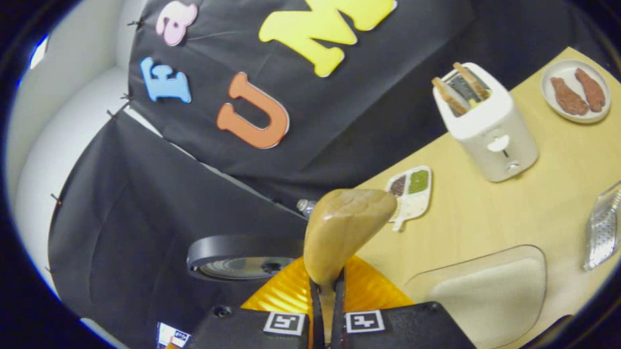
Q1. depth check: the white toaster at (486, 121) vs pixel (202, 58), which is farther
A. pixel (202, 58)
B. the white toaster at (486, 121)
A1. A

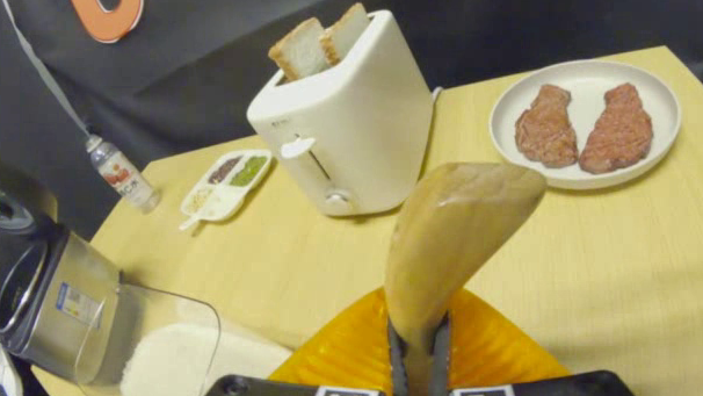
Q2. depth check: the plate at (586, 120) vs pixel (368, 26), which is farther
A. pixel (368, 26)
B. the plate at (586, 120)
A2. A

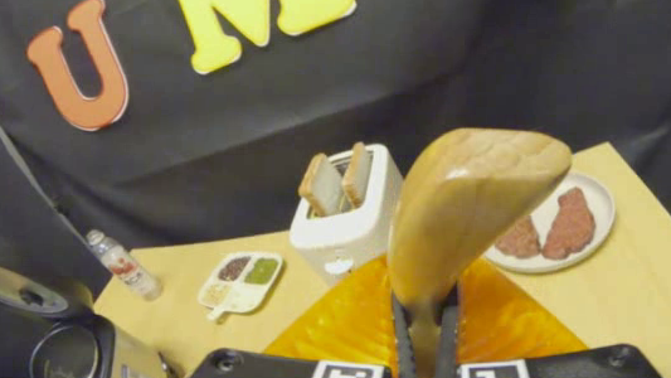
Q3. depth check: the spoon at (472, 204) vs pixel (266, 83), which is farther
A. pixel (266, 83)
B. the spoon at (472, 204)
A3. A

